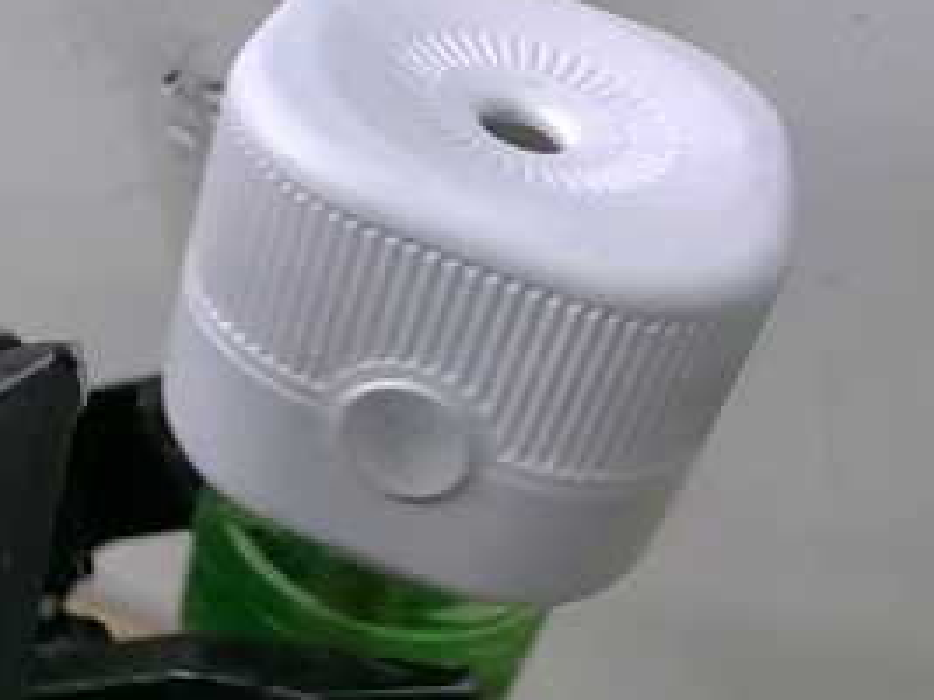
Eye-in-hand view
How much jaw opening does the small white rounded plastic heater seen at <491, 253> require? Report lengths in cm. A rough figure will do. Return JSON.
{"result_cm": 5}
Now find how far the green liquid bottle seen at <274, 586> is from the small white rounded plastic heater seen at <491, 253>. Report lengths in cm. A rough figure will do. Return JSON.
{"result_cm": 5}
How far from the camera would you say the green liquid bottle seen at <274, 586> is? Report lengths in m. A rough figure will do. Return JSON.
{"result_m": 0.14}
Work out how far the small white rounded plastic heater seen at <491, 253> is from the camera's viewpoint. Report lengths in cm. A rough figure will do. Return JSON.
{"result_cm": 10}
